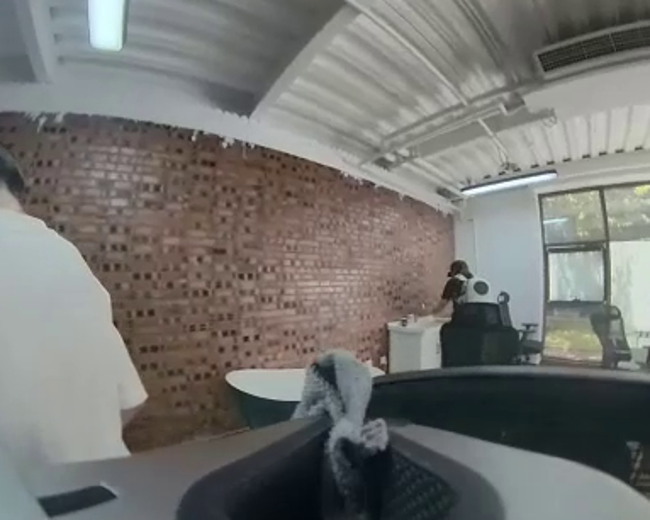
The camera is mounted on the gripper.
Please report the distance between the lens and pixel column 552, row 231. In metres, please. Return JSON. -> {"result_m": 2.727}
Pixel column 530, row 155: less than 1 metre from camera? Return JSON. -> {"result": false}
